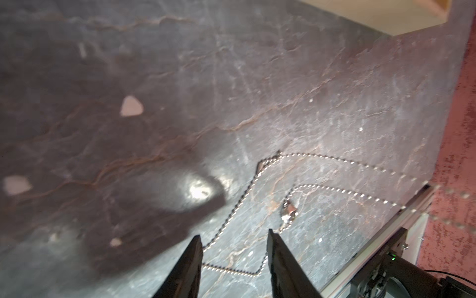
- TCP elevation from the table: 2.2 cm
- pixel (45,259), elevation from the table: 0.0 cm
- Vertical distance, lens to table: 9.2 cm
